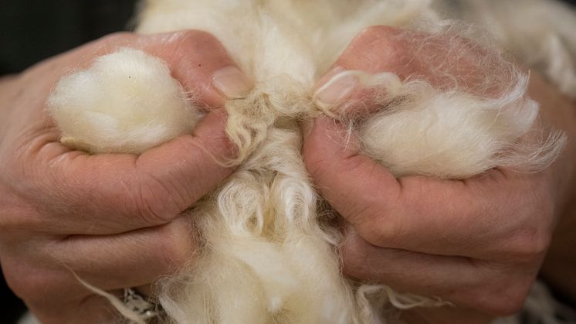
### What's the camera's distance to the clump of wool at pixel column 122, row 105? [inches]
13.0 in

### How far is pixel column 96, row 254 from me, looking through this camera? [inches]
13.8 in

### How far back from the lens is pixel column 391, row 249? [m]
0.344 m

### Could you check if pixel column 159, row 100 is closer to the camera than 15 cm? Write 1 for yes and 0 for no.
0

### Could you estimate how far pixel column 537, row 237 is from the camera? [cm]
35.6 cm

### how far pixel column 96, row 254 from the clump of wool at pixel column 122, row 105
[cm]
6.3 cm

